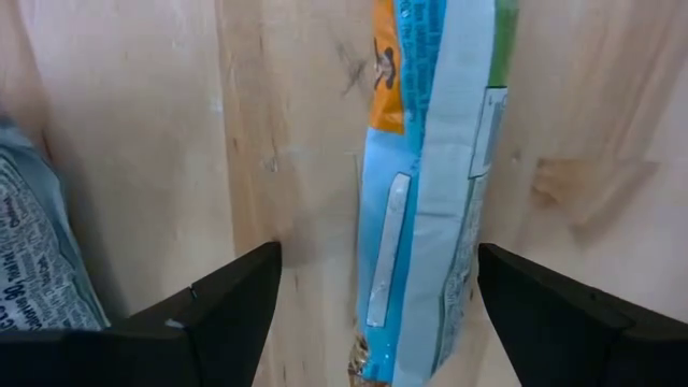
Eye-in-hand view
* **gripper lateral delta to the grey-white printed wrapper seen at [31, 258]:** Left: 0.099 m.
